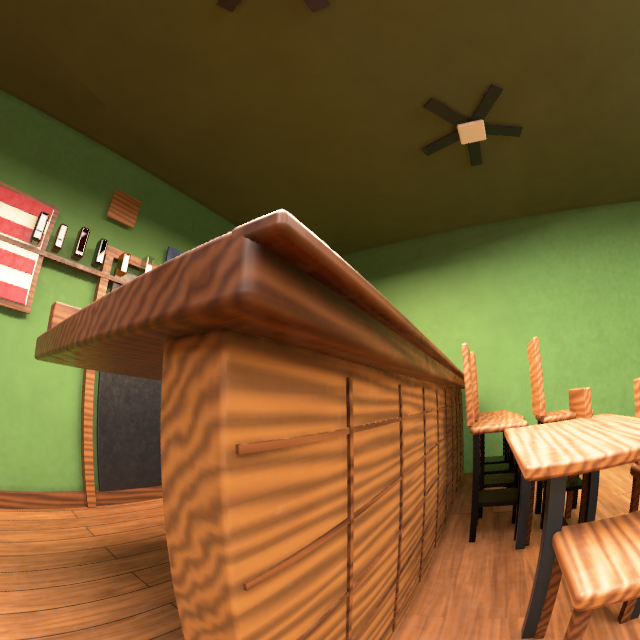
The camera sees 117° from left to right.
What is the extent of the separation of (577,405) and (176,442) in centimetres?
211.9

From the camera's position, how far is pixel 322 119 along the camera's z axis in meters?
2.357

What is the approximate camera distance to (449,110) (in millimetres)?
2107

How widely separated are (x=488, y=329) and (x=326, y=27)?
3661 mm

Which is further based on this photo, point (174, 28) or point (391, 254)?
point (391, 254)

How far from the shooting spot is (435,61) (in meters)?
1.683

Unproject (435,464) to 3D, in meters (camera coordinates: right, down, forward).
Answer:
(0.633, 0.791, 1.513)

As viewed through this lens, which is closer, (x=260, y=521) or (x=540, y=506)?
(x=260, y=521)

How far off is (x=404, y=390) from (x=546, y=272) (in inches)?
141.53

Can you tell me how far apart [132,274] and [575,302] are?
501.8cm

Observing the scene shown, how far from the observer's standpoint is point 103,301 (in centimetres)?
50.8

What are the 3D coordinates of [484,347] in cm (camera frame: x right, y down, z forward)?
(207.8, 34.7, 357.9)

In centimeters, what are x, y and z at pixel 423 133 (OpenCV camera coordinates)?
(96.4, -173.8, 245.5)

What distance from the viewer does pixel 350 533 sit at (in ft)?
1.829

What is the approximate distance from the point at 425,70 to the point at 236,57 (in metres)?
1.431

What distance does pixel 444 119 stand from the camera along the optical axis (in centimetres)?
221.7

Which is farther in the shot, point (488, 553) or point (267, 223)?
point (488, 553)

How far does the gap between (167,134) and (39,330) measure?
6.751 ft

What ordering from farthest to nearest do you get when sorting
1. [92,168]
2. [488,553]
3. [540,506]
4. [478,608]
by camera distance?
[92,168], [540,506], [488,553], [478,608]

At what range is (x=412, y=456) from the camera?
1.079 meters

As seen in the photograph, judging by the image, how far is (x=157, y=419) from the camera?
2564 mm

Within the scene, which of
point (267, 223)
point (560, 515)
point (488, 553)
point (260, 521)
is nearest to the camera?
point (267, 223)

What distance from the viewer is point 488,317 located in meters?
3.630
